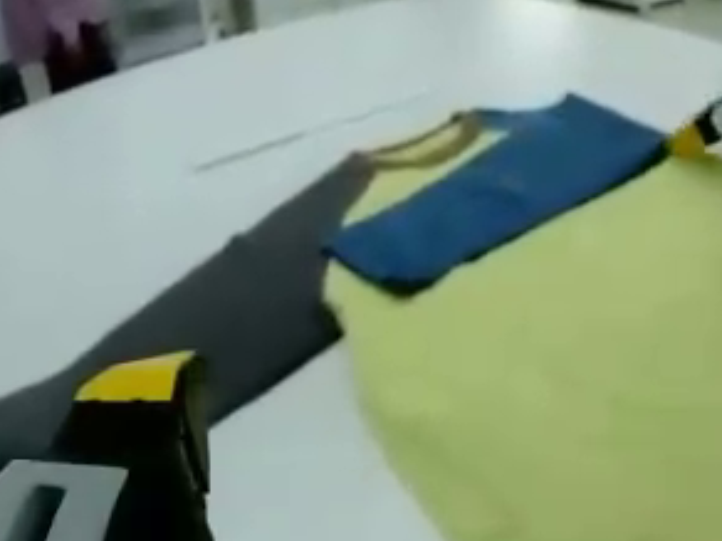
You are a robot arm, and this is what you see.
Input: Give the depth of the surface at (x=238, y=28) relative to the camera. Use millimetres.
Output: approximately 2229 mm
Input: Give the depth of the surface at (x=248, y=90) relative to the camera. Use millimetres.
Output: approximately 706 mm
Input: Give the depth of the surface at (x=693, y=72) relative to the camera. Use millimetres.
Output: approximately 506 mm
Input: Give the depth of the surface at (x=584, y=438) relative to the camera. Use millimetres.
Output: approximately 215 mm
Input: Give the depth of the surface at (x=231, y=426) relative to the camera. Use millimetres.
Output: approximately 273 mm
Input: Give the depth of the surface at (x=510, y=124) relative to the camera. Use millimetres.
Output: approximately 462 mm
